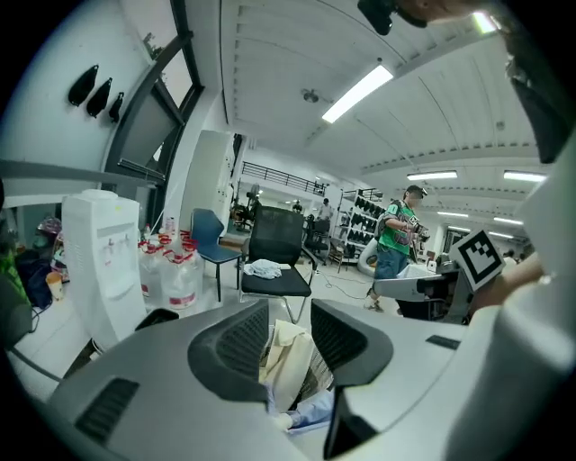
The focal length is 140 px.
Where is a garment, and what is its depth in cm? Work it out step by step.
Position in the image: (263, 267)
Edges: (244, 269), (280, 269)
Size in the image = 280 - 244 = 36 px
Actual size ≈ 27.0 cm
Distance from the camera = focal length · actual size / size in the image = 140 · 27.0 / 36 = 105.0 cm
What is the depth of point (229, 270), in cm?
181.1
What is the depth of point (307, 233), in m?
3.462
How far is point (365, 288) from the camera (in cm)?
215.3
